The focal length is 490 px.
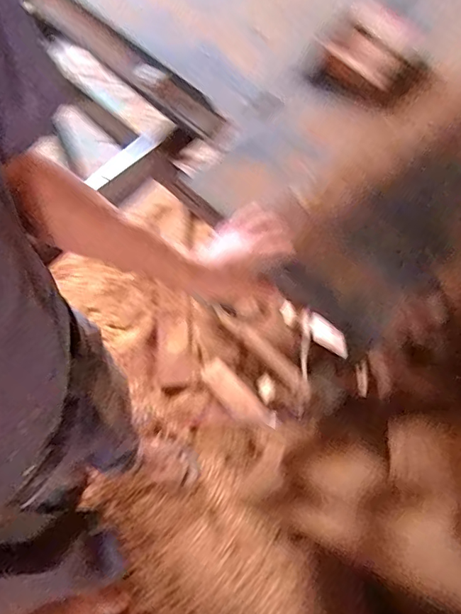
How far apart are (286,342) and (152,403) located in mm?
415

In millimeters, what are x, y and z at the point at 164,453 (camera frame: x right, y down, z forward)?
(-175, 390, 1297)

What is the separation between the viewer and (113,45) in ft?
2.849

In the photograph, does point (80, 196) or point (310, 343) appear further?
point (310, 343)

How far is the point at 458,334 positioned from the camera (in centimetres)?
102.0

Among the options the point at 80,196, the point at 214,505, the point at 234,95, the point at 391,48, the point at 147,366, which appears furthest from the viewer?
the point at 147,366

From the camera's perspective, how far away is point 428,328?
105.8 cm

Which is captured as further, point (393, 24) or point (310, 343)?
point (310, 343)

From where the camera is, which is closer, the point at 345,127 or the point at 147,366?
the point at 345,127

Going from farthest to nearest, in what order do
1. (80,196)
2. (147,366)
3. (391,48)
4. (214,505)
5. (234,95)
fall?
(147,366)
(214,505)
(234,95)
(391,48)
(80,196)

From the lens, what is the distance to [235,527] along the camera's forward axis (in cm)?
120.8

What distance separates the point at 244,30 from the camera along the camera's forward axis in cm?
93.2

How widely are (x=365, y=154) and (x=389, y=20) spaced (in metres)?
0.274

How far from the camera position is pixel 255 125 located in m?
0.908

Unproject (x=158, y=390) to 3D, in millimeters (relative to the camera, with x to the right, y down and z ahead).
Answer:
(-203, 235, 1371)

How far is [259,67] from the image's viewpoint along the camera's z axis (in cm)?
91.1

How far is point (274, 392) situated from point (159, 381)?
1.103ft

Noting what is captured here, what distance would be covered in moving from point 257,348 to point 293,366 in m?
0.106

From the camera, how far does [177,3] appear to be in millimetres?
965

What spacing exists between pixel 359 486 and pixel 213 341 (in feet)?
1.877

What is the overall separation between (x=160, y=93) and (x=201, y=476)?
35.95 inches

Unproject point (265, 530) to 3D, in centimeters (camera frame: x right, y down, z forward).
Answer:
(8.5, 54.4, 118.5)

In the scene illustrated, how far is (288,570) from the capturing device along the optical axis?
114.6 cm
